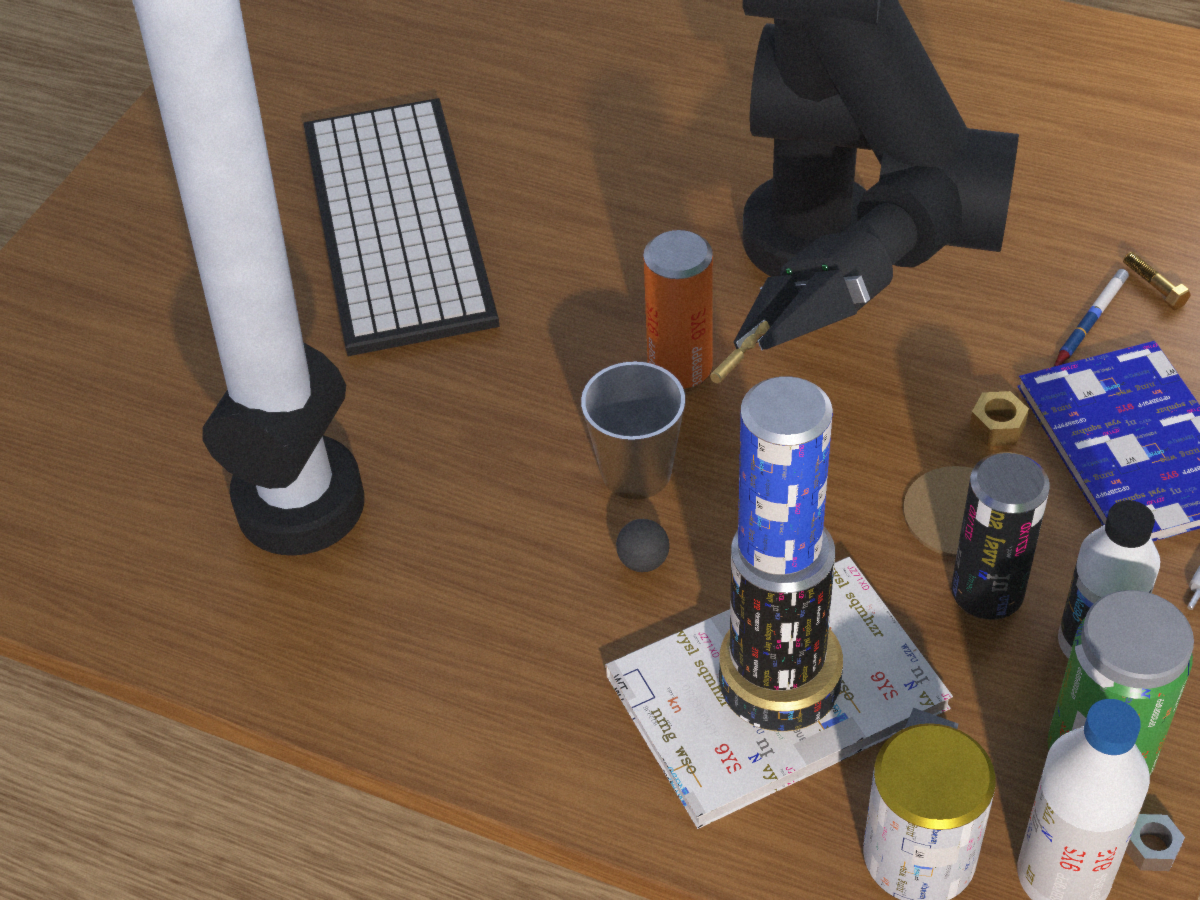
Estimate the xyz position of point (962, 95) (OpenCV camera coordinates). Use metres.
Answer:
(0.340, -0.333, 1.691)

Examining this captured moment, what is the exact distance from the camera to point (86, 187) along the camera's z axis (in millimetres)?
1663

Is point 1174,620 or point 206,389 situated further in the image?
point 206,389

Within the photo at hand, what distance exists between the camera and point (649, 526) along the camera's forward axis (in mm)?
1330

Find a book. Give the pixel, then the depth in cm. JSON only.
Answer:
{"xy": [746, 754], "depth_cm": 122.8}

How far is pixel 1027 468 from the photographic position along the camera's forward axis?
1.227m

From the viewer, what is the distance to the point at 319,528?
1.355 meters

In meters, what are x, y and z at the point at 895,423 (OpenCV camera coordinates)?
(0.235, -0.021, 1.434)

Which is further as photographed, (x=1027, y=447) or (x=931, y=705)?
(x=1027, y=447)

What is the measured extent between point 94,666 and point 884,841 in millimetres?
587

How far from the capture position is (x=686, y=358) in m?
1.435

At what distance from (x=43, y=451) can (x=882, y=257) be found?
68.9cm

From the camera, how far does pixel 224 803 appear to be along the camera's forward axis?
210.0 cm

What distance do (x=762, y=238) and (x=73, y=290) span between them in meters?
0.602

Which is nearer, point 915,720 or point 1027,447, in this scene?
point 915,720

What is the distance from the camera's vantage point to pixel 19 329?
1.548 meters

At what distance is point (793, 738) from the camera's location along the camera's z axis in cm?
123.5

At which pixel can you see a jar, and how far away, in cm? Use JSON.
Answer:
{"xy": [1127, 666], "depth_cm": 110.9}

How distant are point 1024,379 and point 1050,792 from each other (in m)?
0.452
